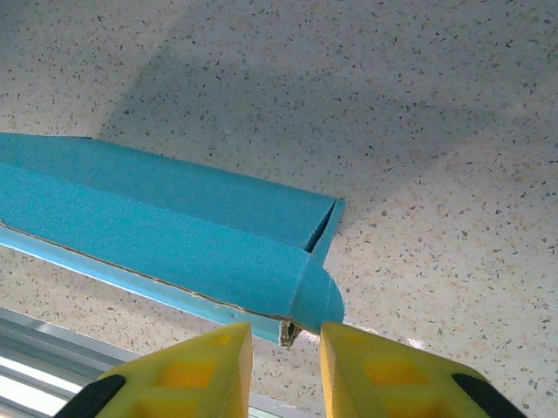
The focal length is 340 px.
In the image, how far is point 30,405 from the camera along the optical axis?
0.304 m

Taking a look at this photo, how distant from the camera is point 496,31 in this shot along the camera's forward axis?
201 mm

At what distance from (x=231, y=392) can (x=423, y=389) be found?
34mm

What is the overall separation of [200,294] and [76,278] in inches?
9.29

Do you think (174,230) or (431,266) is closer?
(174,230)

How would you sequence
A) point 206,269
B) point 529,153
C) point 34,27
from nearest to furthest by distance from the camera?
1. point 206,269
2. point 529,153
3. point 34,27

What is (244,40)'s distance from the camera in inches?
9.24

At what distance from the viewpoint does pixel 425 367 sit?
65mm

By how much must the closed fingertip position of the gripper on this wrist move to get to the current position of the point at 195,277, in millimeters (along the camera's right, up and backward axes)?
(-27, 15, -11)

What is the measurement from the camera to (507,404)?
5.4 cm

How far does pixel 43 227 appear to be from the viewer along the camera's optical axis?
0.116 m

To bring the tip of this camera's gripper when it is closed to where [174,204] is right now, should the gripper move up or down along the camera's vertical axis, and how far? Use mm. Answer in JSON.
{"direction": "up", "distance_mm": 38}

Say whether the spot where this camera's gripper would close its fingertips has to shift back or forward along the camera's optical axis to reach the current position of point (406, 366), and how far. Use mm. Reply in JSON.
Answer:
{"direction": "back", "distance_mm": 25}

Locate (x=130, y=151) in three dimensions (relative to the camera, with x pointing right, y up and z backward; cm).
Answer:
(-10.6, 4.3, -24.1)

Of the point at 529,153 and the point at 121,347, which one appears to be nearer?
the point at 529,153

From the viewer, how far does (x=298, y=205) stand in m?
0.188

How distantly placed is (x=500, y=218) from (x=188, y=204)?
18.5cm

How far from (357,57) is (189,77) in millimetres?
118

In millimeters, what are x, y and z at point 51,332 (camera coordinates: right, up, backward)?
(-199, -104, -294)

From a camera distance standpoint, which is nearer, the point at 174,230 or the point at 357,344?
the point at 357,344

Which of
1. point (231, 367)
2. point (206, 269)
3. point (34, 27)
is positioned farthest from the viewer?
point (34, 27)

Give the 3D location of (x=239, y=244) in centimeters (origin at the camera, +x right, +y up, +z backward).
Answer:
(-1.4, -1.1, -11.7)

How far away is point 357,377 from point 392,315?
7.10 inches

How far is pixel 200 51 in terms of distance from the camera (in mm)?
242

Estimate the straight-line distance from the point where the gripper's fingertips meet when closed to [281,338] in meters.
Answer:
0.008

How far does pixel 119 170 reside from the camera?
0.179 meters

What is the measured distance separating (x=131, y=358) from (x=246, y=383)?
23.9cm
